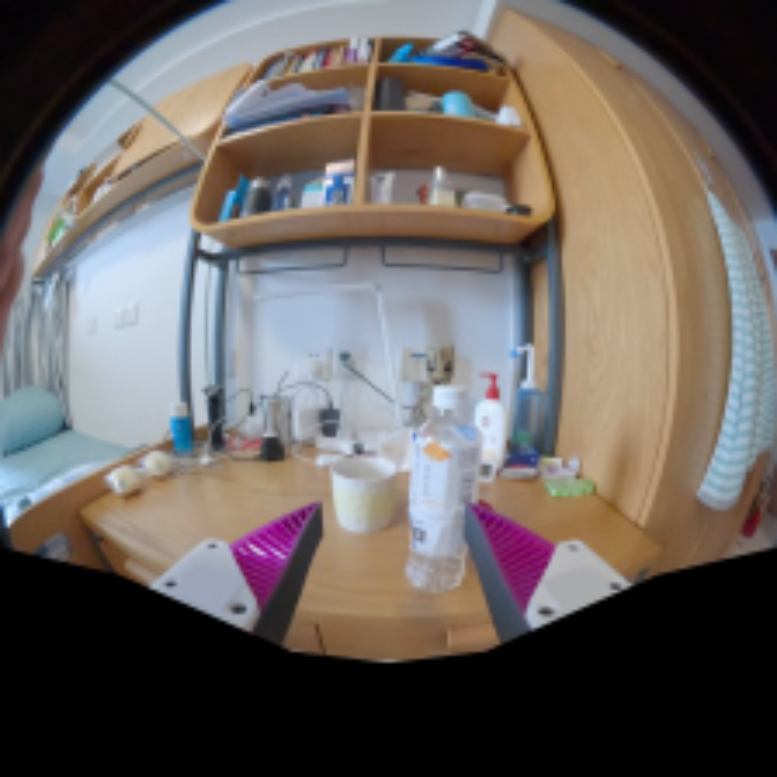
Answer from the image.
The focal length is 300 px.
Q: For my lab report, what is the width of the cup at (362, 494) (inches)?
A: Somewhere near 3.1 in.
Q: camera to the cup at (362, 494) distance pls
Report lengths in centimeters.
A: Roughly 34.8 cm from the viewpoint.
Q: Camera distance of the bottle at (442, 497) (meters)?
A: 0.228 m, roughly.
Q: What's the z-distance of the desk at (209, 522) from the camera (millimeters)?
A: Roughly 347 mm.
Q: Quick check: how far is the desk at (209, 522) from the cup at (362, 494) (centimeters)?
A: Roughly 23.7 cm in a straight line.
